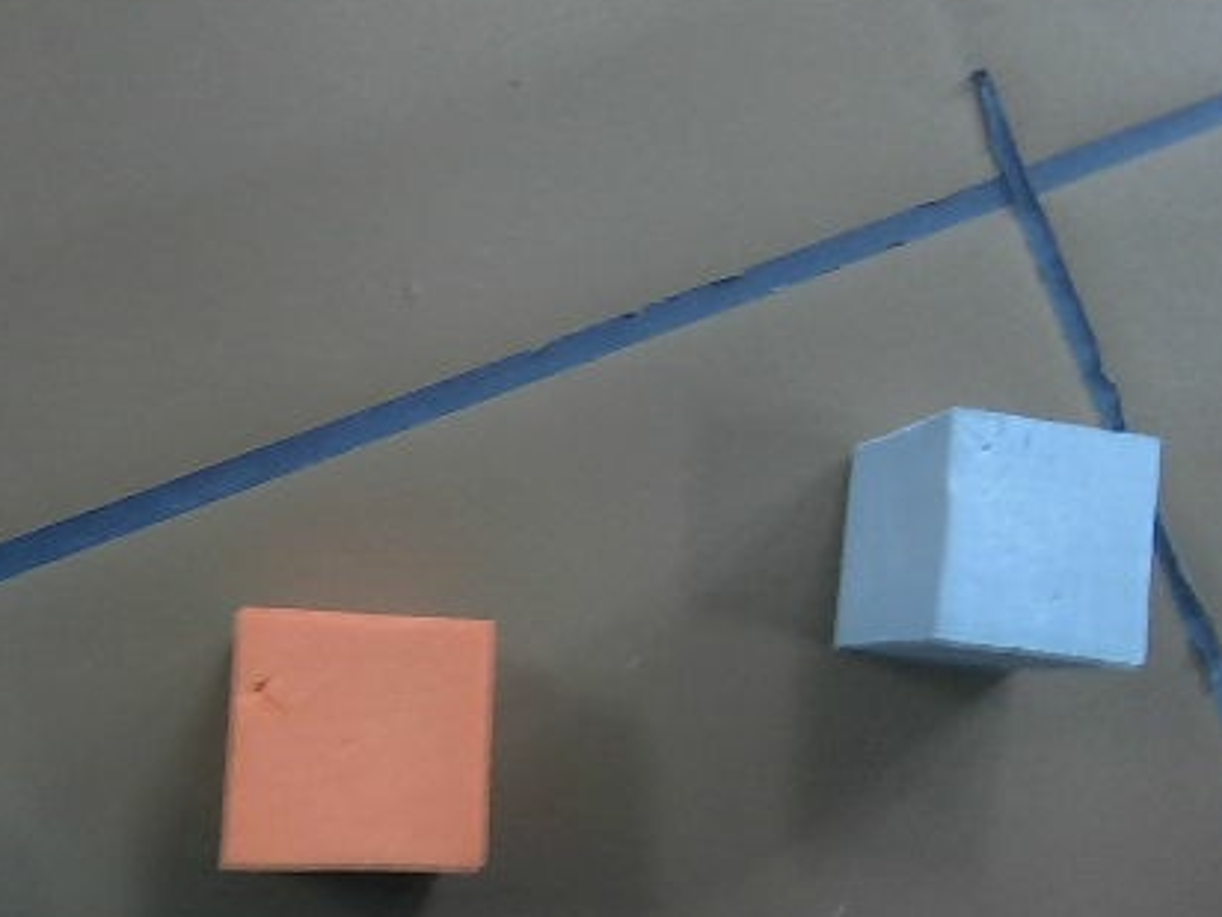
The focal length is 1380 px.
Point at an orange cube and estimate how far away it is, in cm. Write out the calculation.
Pixel: (363, 713)
Opposite edges: (231, 737), (491, 747)
Size in the image = √((491 − 231)² + (747 − 737)²) = 260 px
True size ≈ 6.2 cm
Distance = focal length × true size ÷ size in the image = 1380 × 6.2 ÷ 260 = 32.9 cm
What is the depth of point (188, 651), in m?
0.383
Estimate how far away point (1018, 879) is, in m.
0.412
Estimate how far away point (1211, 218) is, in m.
0.444
